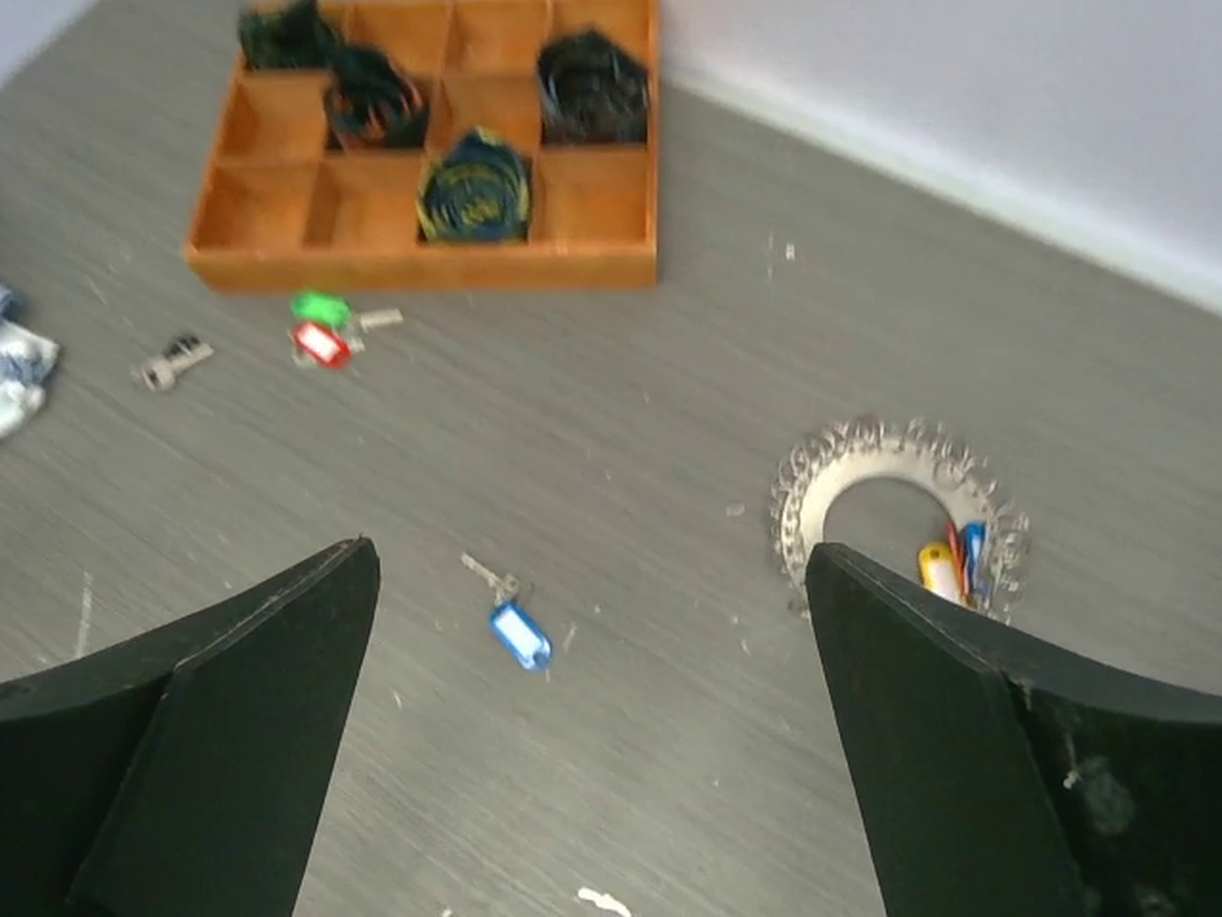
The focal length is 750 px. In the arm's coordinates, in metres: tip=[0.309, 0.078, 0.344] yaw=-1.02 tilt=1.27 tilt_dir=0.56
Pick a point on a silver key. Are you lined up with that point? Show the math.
Silver key: at (506, 587)
Going straight down, the gripper lands at: (615, 707)
Offset right in the picture ≈ -0.072 m
Offset up in the picture ≈ 0.074 m
Picture right, in the arm's axes = (cos(yaw), sin(yaw)) = (cos(-1.02), sin(-1.02)) = (0.523, -0.852)
Picture up, in the arm's axes = (-sin(yaw), cos(yaw)) = (0.852, 0.523)
Move = offset right × picture right + offset up × picture up = -0.072 × (0.523, -0.852) + 0.074 × (0.852, 0.523) = (0.025, 0.100) m
Target = tip + move = (0.309, 0.078) + (0.025, 0.100) = (0.334, 0.178) m
Distance to move = √(0.025² + 0.100²) = 0.103 m
Lined up (within 0.02 m)? 0.103 ≥ 0.02, so no
